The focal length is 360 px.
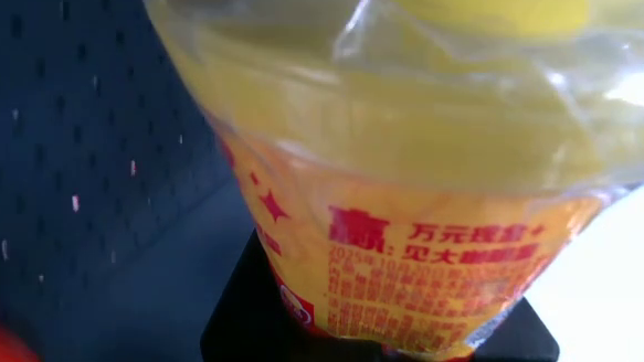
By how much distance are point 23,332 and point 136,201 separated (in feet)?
0.390

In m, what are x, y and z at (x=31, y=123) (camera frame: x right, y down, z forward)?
(-0.163, -0.032, 0.208)

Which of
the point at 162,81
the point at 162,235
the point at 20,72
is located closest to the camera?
the point at 20,72

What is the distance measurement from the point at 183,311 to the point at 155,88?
0.182m

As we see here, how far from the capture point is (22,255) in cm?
24.0

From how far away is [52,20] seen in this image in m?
0.194

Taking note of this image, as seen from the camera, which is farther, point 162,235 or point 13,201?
point 162,235

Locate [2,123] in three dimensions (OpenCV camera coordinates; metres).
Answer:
(-0.168, -0.031, 0.196)

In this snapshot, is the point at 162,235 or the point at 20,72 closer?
the point at 20,72

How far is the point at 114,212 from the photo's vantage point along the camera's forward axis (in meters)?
0.290

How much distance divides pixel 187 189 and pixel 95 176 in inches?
3.97

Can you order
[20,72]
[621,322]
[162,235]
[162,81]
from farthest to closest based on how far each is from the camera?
[621,322]
[162,235]
[162,81]
[20,72]

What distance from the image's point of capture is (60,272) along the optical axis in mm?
271

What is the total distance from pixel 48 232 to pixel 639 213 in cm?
80.6

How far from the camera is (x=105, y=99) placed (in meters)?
0.241

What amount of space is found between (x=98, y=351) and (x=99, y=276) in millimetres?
59

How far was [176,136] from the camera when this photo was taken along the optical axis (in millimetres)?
313

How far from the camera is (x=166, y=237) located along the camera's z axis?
356 millimetres

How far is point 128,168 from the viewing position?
0.929 feet

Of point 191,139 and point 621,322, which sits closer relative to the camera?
point 191,139

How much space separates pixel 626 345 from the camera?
463mm

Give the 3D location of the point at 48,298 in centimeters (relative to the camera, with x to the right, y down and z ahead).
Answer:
(-20.2, 8.7, 27.1)

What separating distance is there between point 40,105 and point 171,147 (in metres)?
0.111
